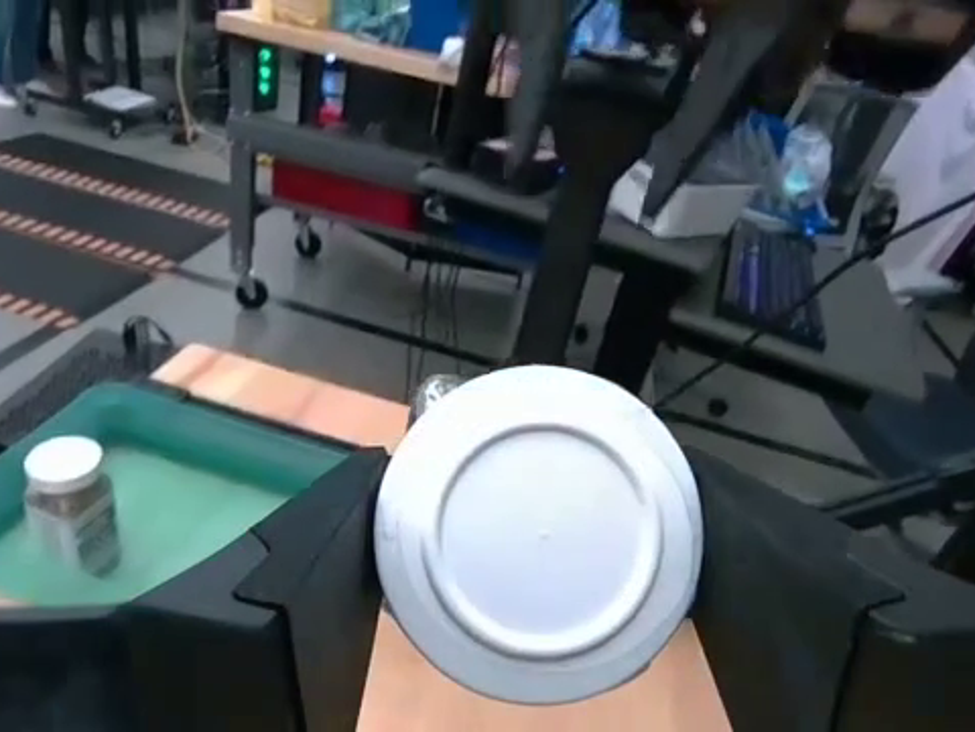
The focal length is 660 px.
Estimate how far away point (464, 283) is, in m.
2.985
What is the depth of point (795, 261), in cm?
114.8
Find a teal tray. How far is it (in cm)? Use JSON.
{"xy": [206, 468], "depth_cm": 60.2}
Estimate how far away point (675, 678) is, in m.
0.515
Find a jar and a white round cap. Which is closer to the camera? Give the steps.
Jar: pixel (72, 489), depth ~ 43.3 cm
White round cap: pixel (541, 505), depth ~ 8.7 cm
Compare the depths: 8.7 < 43.3
Closer to the camera: white round cap
